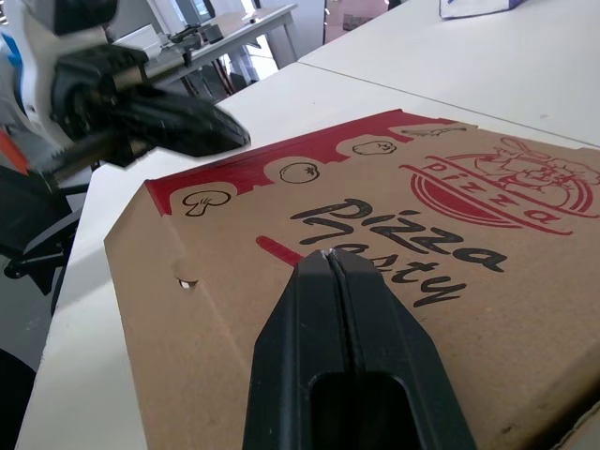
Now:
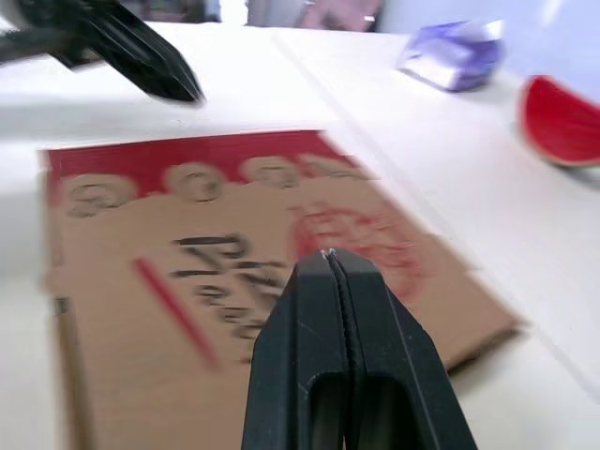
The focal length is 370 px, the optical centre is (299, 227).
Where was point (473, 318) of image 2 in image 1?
out of view
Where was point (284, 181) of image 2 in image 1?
[382, 150]
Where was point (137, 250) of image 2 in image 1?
[258, 231]
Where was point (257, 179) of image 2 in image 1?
[353, 155]
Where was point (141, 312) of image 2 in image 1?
hidden
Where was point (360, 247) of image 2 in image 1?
[499, 177]
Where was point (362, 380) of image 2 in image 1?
on the gripper
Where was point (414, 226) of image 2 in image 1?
[550, 149]
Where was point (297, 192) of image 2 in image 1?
[400, 154]
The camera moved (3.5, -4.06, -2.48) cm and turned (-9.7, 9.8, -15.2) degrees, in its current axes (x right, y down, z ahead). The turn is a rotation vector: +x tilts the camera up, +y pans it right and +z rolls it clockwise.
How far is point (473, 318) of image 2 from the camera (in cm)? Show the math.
Same point in image 1: out of view, so can't triangulate
Estimated depth: about 17.5 cm
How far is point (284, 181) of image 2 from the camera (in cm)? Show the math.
Same point in image 1: (382, 150)
Lens distortion: small
Corrected for the turn = (382, 150) rotated by (9.7, -9.8, 15.2) degrees = (346, 103)
Shift in y = 103 - 181 = -78 px
Pixels from centre = 103 - 227 = -124 px
Depth = (focal length * move down - pixels from centre * move ahead) / shift = (370 * (-4.06) - (-124) * (-2.48)) / (-78) = (-1502.2 - 307.52) / (-78) = -1809.72 / (-78) = 23.2 cm
